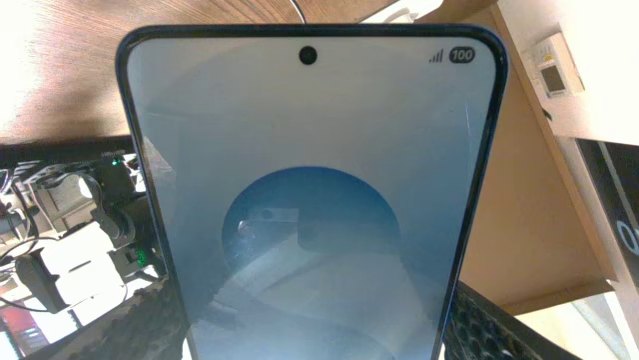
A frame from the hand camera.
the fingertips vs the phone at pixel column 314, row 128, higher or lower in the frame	lower
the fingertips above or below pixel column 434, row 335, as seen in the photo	above
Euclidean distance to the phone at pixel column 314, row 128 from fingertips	5.3 centimeters
